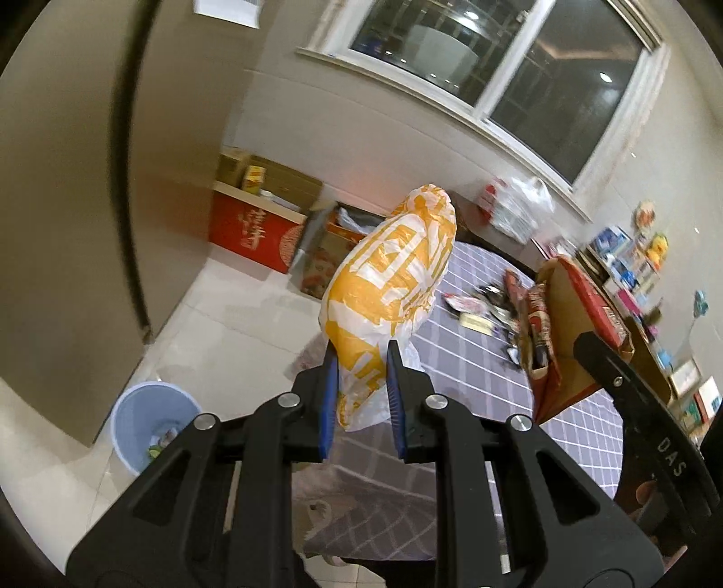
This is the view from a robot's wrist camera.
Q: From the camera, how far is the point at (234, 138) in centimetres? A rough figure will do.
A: 110cm
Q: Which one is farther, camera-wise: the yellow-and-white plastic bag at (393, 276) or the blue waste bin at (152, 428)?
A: The blue waste bin
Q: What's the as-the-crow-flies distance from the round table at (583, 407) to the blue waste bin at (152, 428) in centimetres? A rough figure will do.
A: 99cm
